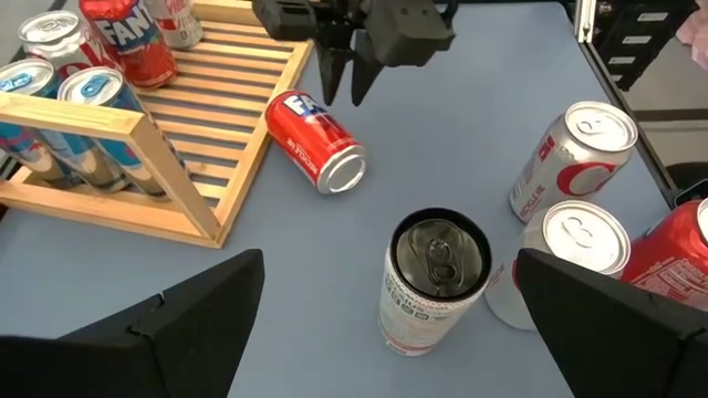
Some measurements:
When the standing black-topped can near x=435, y=281 is spotted after the red canned beverage near x=315, y=139 during a straight side-to-side glance across the photo, toward which side, right or left, is the glance moving?
Right
If I nudge the standing black-topped can near x=435, y=281 closer to the red canned beverage near x=315, y=139, which way does it travel in the photo, left or right?
Left
After rotating the image 180 degrees, would the standing black-topped can near x=435, y=281 be shown higher than the red canned beverage near x=315, y=139?
Yes
